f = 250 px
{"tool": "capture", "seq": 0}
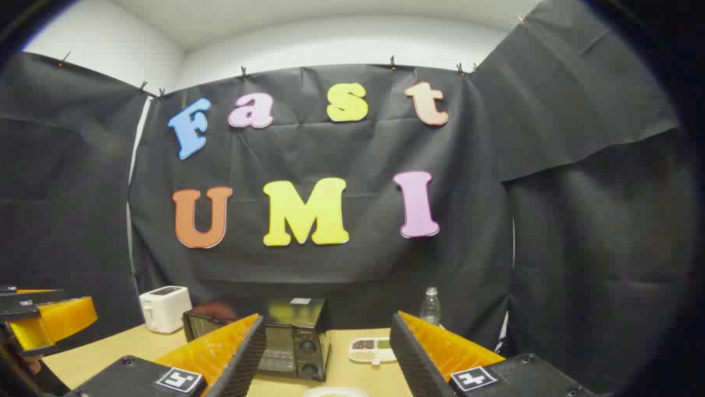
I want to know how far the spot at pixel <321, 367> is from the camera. 43.9 cm.
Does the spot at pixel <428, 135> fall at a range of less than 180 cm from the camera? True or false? True.
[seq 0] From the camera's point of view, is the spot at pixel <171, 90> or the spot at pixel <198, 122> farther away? The spot at pixel <171, 90>.
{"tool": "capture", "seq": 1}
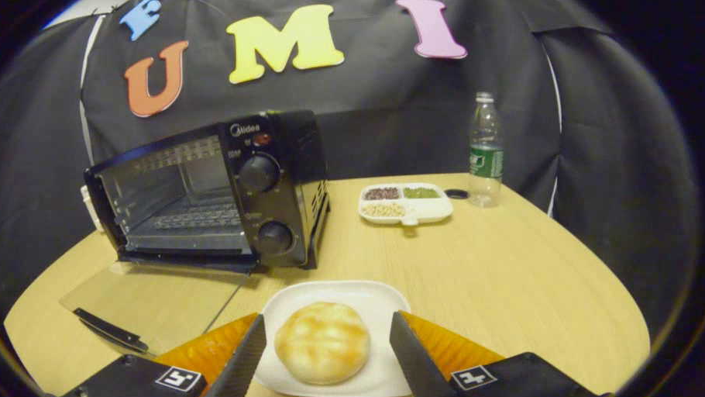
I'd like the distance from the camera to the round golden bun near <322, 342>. 14.0 cm.
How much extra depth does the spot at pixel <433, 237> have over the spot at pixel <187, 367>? 28.3 cm.
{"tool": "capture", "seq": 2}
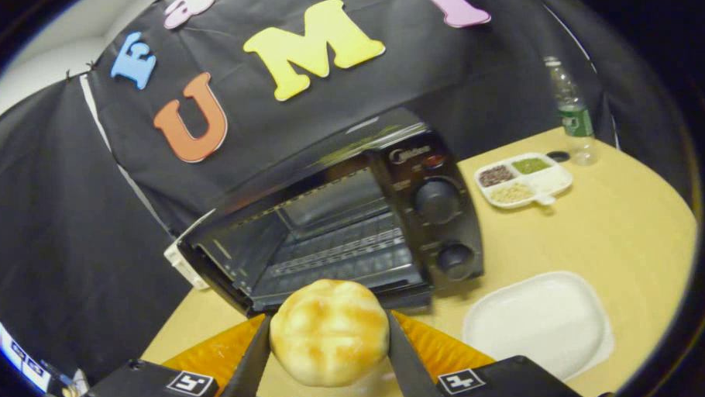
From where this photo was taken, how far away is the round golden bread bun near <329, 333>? 10.7 cm.
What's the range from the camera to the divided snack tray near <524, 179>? 37.3 cm.
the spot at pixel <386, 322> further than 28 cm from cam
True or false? False.
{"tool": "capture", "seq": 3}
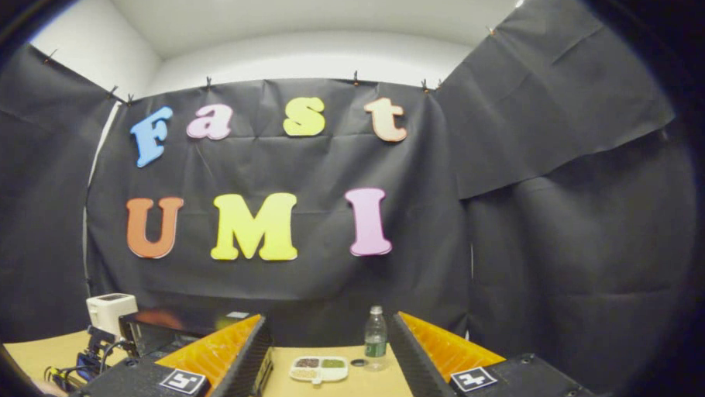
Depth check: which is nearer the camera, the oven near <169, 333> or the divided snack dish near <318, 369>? The oven.
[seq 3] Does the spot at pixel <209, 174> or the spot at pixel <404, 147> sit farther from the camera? The spot at pixel <404, 147>.
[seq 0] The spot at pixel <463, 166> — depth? 110.7 cm.
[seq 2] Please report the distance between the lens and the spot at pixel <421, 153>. 18.6 cm.
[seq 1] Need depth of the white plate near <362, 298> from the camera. 24.1 cm.
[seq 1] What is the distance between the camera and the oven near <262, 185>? 22.3 cm.
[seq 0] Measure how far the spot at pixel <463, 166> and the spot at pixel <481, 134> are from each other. 25.5 cm.
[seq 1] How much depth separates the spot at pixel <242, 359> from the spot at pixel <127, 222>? 19.2 cm.
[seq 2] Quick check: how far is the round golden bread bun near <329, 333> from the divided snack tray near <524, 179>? 43.6 cm.
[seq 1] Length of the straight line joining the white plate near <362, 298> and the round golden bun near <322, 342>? 10.6 cm.
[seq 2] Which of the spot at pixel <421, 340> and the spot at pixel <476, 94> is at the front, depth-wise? The spot at pixel <421, 340>.
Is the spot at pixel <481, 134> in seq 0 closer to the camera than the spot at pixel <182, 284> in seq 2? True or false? False.
